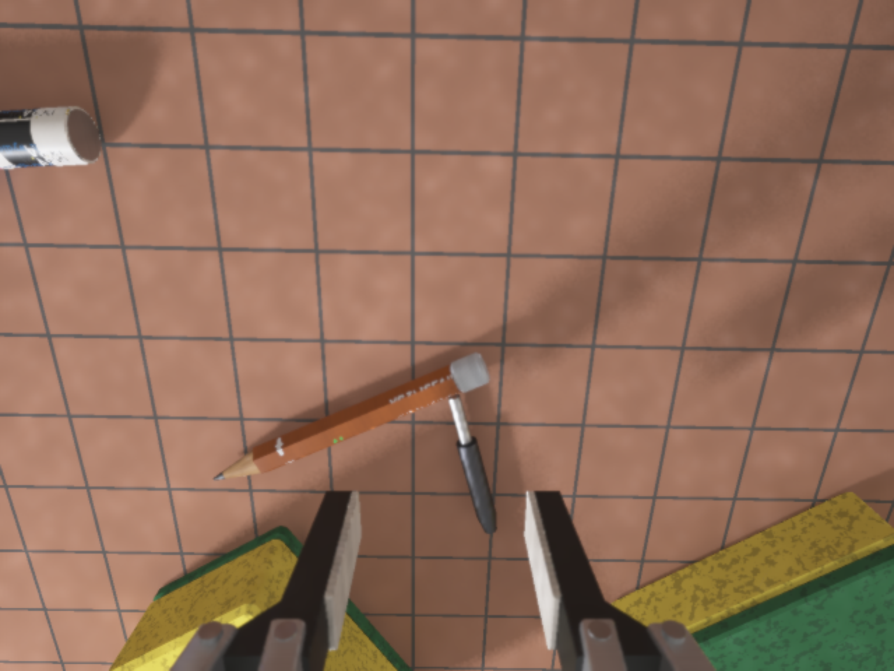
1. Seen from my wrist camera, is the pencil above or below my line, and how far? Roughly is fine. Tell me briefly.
Should be 2 centimeters up.
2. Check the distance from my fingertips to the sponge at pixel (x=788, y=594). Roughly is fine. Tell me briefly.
12 centimeters in a straight line.
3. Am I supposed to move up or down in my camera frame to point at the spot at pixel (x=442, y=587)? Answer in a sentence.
Go down to aim at the spot at pixel (x=442, y=587).
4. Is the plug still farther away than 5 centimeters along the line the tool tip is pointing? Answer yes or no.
no
